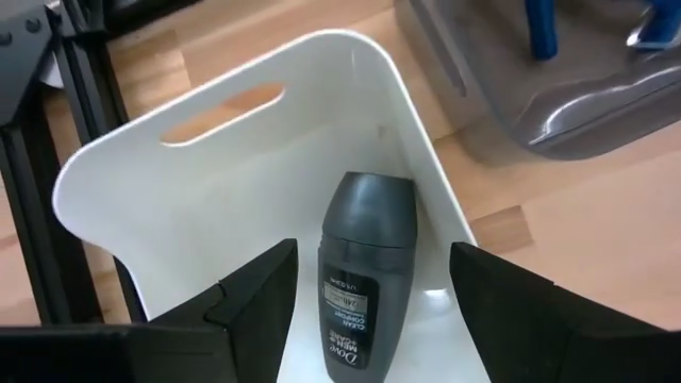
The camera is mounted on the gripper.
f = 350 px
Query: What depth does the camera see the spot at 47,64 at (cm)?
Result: 20.2 cm
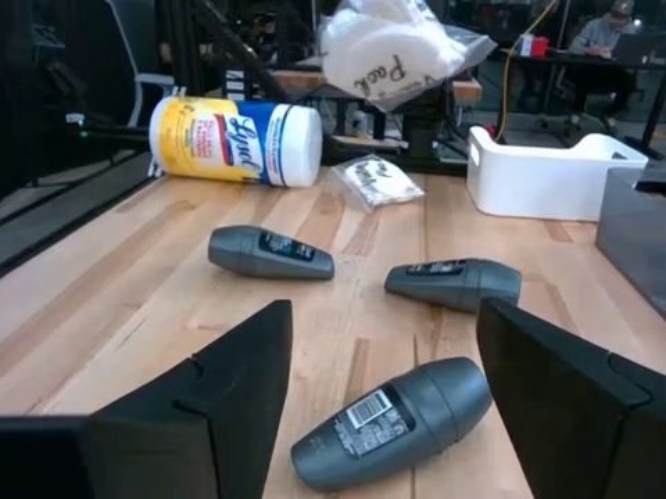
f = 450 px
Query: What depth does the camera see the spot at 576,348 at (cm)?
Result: 7.6 cm
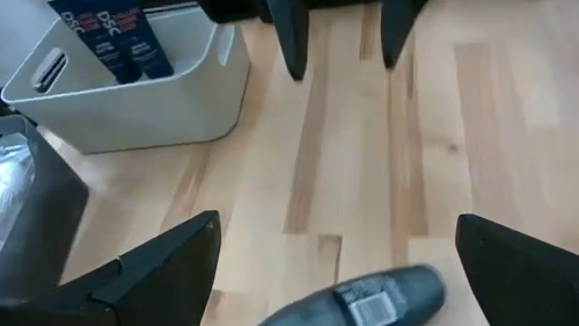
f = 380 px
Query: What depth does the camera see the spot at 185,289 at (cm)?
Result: 8.5 cm
